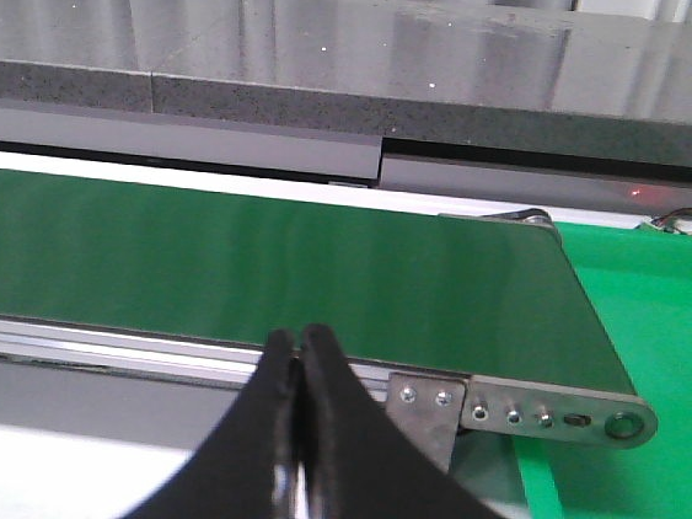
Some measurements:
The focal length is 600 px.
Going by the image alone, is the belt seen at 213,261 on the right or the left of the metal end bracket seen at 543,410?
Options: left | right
left
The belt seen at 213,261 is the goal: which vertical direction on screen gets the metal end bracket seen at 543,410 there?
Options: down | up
up
